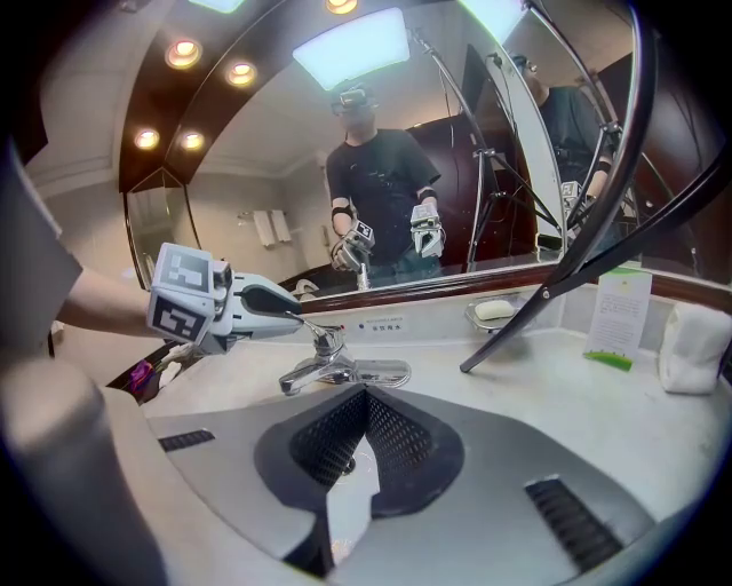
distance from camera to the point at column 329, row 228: 1.82 metres
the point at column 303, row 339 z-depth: 0.48 metres
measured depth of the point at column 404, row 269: 0.88 metres
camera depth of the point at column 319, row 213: 1.78 metres
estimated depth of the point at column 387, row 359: 0.33 metres
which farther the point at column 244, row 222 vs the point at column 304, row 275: The point at column 304, row 275
